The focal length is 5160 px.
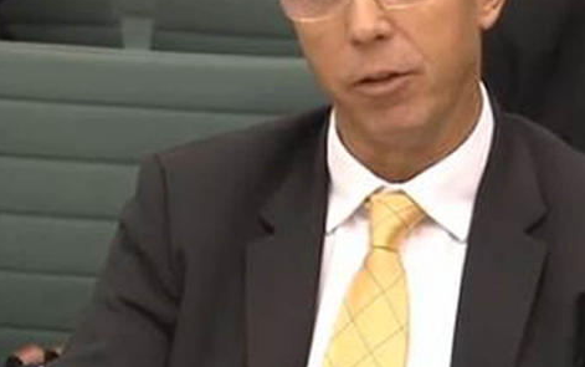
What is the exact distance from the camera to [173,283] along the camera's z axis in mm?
5144

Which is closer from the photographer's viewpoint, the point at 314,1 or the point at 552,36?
the point at 314,1

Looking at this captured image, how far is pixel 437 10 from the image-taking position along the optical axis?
16.4 feet

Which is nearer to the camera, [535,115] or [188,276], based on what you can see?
[188,276]

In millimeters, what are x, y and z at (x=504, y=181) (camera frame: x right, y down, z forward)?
(212, -2, 5150)

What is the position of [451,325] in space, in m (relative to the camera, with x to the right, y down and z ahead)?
(0.16, 0.14, 5.04)

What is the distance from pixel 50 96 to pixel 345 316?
5.41 feet

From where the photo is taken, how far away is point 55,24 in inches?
354

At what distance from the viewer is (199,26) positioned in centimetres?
846

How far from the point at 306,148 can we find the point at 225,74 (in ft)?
4.21

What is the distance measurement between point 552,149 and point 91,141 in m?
1.52

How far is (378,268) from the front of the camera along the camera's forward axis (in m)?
5.09

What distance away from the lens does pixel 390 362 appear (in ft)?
16.4

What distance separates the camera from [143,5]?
33.0ft

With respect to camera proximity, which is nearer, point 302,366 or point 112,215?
point 302,366

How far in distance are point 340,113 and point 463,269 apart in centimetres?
23

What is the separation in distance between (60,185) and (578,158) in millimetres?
1555

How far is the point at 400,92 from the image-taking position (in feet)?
16.4

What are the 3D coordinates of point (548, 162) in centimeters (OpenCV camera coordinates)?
(26, -2, 519)

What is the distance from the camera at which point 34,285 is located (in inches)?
263

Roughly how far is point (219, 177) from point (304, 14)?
0.94 feet
